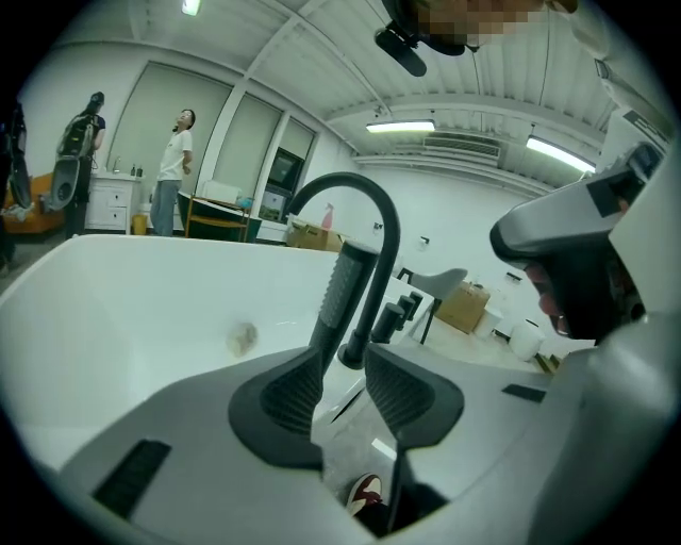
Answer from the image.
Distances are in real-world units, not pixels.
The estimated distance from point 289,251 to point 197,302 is 0.51 m.
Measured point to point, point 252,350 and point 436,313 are 2.31 m apart.
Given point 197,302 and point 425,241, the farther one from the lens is point 425,241.
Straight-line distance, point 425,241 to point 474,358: 2.19 m.
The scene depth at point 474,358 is 1.29 m.
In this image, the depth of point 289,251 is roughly 0.85 m.
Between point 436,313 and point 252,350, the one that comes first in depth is point 252,350.
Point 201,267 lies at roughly 0.52 m from the camera.
